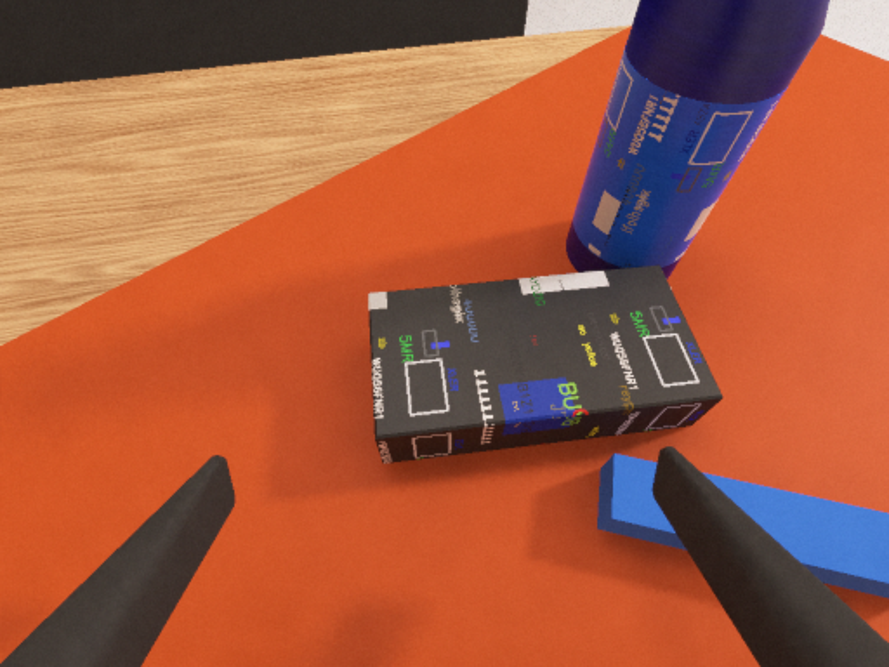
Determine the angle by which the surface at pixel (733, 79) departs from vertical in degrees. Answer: 0°
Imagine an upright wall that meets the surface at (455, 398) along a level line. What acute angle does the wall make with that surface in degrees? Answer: 90°
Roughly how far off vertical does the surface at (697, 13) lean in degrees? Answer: 21°
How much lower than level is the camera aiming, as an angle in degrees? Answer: 57°
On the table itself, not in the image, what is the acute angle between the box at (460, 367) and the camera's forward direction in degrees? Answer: 83°
